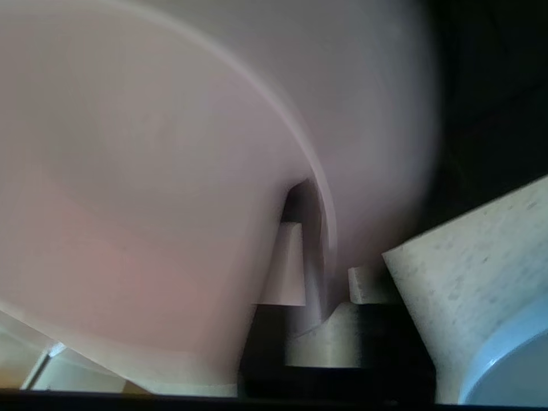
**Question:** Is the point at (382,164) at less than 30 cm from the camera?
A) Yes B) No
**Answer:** A) Yes

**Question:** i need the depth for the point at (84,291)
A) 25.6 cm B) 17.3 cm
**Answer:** B) 17.3 cm

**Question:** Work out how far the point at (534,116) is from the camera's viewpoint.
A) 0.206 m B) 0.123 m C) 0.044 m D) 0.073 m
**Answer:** B) 0.123 m

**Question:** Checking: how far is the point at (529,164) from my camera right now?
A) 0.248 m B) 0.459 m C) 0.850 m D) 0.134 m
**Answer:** D) 0.134 m

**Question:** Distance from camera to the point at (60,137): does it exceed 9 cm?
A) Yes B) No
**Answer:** A) Yes

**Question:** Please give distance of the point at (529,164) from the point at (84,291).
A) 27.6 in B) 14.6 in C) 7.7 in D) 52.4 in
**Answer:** C) 7.7 in

